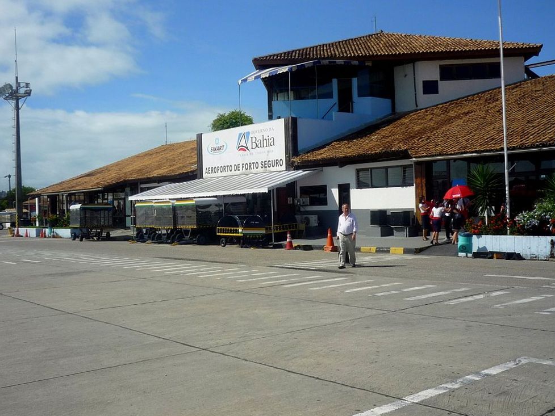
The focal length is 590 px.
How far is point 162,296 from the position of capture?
1187 centimetres

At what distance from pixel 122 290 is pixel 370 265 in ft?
23.4

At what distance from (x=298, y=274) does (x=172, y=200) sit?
61.0 ft

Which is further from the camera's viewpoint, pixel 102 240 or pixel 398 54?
pixel 102 240

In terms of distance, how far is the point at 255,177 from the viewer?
3103 cm

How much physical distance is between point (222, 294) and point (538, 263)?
9.72 metres

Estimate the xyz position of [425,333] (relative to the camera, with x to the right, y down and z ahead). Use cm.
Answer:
(192, 163, 772)

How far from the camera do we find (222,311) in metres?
9.88

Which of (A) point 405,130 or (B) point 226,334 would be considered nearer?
(B) point 226,334

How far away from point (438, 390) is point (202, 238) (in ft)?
81.7

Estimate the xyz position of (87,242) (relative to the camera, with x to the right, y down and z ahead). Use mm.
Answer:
(-12144, 2212, 37334)

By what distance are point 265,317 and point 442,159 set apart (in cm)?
1668

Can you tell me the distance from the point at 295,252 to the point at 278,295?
473 inches

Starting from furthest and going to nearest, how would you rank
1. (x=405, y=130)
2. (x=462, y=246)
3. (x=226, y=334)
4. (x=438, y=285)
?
1. (x=405, y=130)
2. (x=462, y=246)
3. (x=438, y=285)
4. (x=226, y=334)

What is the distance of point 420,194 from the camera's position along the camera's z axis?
25.4 metres

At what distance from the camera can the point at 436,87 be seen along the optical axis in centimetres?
3248

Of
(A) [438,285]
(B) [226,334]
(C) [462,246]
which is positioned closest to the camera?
(B) [226,334]

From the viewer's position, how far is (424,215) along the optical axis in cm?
2321

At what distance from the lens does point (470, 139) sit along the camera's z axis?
24.0 m

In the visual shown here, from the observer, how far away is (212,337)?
26.1ft

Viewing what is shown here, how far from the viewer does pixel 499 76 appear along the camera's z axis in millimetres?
31895

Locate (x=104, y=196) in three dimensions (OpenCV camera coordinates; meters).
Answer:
(-15.28, -1.00, 51.77)

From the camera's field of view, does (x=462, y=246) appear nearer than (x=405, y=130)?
Yes
